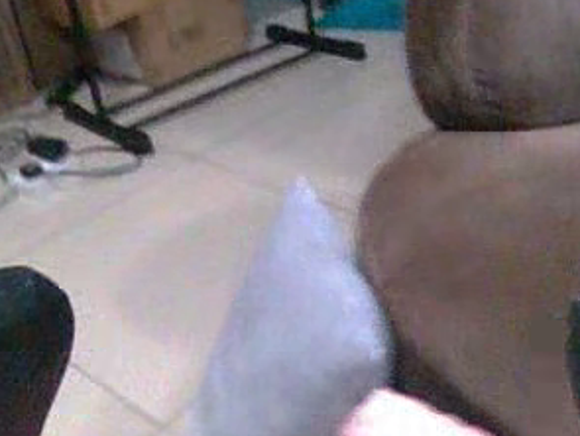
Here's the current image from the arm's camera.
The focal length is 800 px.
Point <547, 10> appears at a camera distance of 749 mm.
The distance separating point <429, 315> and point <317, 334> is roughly 84 mm.
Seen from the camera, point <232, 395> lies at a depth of 662 mm.
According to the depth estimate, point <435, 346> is 579 mm from the camera.
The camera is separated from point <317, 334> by 591 mm.
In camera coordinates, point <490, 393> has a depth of 533 mm.
